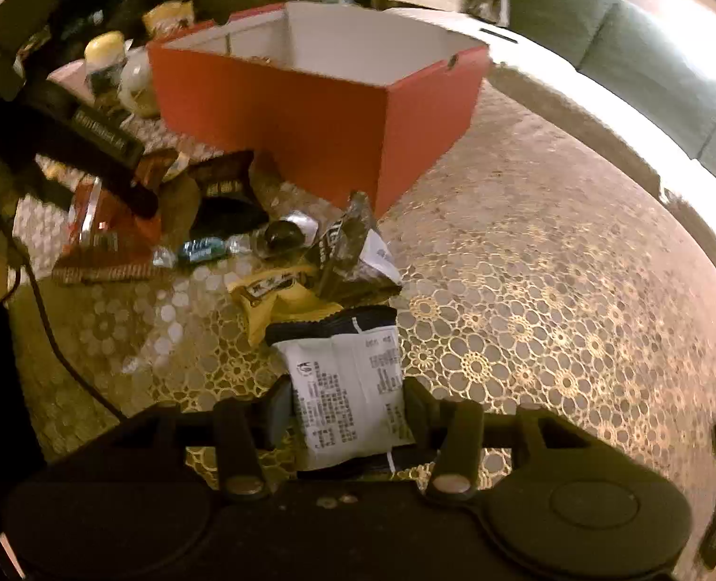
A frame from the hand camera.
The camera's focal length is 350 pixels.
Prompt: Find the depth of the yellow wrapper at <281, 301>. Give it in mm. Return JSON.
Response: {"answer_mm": 175}

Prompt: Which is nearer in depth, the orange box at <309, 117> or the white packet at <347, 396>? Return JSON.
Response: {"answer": "white packet"}

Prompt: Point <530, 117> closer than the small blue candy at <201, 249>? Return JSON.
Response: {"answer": false}

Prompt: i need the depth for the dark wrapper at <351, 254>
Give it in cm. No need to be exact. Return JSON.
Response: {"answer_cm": 18}

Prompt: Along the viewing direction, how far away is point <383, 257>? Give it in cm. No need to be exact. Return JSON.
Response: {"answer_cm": 20}

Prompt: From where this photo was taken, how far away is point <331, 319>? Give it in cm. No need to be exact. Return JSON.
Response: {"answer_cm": 14}

